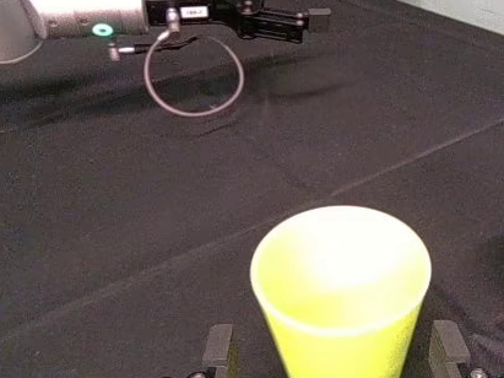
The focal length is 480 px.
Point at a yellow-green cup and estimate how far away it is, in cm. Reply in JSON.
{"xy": [342, 271], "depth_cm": 20.7}
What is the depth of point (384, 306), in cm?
20.4
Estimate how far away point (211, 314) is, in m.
0.262
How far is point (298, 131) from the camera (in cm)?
41.6
